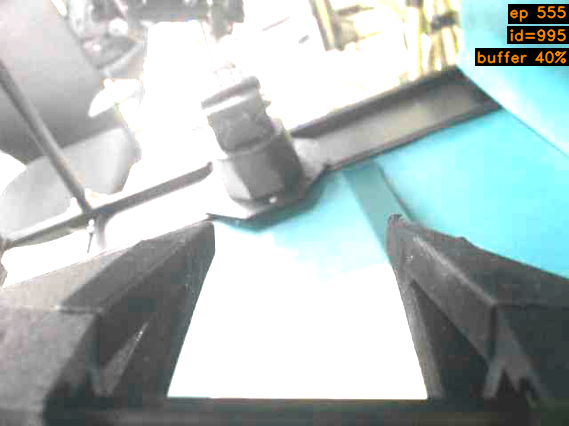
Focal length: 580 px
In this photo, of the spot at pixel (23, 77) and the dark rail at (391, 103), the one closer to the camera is the dark rail at (391, 103).
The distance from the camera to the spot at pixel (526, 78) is 77 cm.
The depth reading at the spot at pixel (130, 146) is 173 cm.
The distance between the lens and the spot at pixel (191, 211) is 88 cm.
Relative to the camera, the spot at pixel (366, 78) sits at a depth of 115 cm.
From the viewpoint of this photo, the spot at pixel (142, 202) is 95 cm away.
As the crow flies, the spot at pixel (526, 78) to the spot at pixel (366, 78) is 43 cm.
